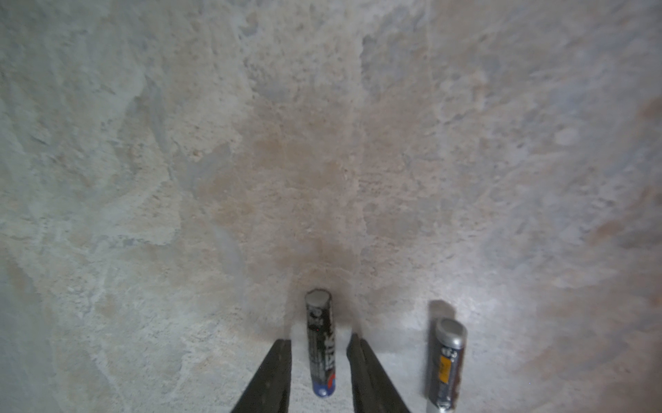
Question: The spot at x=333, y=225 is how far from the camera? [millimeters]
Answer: 81 millimeters, roughly.

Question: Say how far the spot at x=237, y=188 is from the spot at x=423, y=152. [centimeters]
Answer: It's about 6.2 centimeters.

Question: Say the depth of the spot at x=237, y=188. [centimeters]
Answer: Somewhere near 8.1 centimeters.

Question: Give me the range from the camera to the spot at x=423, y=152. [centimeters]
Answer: Roughly 7.0 centimeters from the viewpoint.

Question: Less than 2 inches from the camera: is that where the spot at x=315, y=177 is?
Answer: No.

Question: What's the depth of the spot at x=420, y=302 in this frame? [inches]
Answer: 3.3 inches, roughly.

